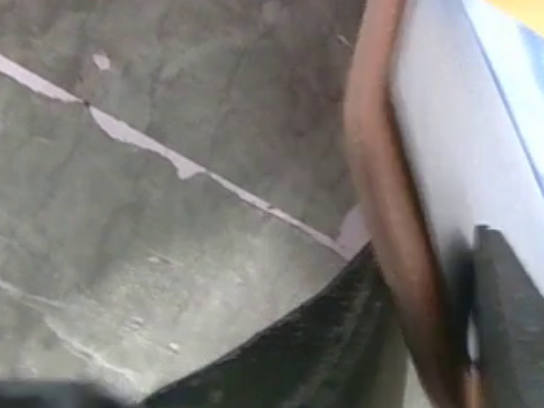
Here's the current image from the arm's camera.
Prompt: What's the length of the vector from the surface at (444, 27) to the surface at (461, 152)? No need to be exact.
Response: 1 inch

Prompt: i need the depth for the surface at (317, 67)
No need to be exact.
Response: 7 inches

Prompt: Depth order question: does the surface at (124, 314) come after the surface at (461, 152) going away from the camera? (Y/N)
Response: Y

Prompt: Which object lies further away from the lens, the surface at (535, 310) or the surface at (63, 213)?
Response: the surface at (63, 213)

Prompt: what depth is the surface at (444, 27) at
No need to be exact.
Response: 6 inches

Prompt: In three-dimensional space, how far apart are the surface at (63, 213) and the surface at (317, 67)? No need to be exact.
Response: 2 inches

Prompt: Work out how far the surface at (205, 143) is from the camera's viewpoint. No need to be exact.
Response: 6 inches

